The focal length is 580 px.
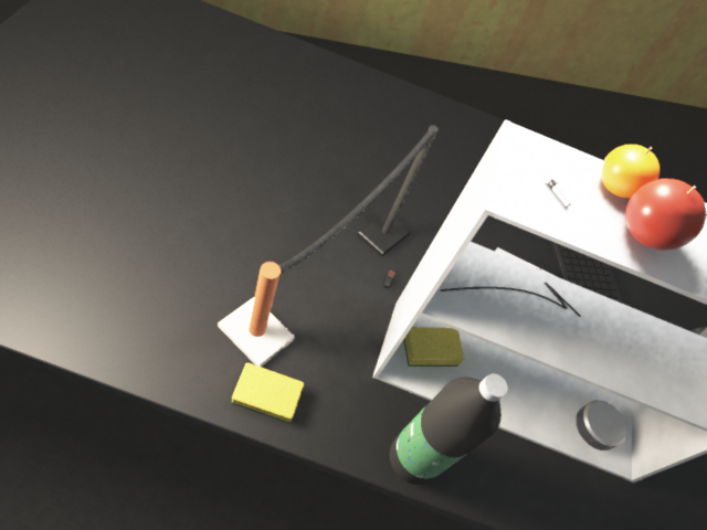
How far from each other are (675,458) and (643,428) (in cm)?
11.5

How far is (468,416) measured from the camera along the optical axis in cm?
73.5

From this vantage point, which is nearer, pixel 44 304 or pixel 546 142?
pixel 546 142

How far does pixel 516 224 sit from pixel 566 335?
0.303 metres

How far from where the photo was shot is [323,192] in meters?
1.239

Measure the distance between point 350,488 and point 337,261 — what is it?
3.287 feet

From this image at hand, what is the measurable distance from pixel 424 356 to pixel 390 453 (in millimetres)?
180

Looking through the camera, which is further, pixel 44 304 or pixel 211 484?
pixel 211 484

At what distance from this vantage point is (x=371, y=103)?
1446mm

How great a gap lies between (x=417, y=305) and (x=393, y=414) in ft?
0.803

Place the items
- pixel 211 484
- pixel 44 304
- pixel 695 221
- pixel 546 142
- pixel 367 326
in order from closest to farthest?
1. pixel 695 221
2. pixel 546 142
3. pixel 44 304
4. pixel 367 326
5. pixel 211 484

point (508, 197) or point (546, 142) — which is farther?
point (546, 142)

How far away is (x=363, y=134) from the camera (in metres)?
1.375

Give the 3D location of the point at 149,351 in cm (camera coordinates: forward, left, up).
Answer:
(95.2, 33.6, -14.3)

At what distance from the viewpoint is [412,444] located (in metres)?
0.857

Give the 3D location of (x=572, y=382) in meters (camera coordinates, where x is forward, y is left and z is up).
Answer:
(1.111, -0.423, -0.227)

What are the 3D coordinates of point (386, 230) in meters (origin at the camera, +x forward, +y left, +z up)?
(1.186, -0.067, 0.072)

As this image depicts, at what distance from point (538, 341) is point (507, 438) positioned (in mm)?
256

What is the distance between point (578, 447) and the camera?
1.035 m

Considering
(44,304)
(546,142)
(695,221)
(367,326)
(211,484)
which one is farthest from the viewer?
(211,484)

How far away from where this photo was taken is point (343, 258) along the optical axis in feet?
3.784

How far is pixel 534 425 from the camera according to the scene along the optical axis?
103.9 cm

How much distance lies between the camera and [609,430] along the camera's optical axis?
103.0cm
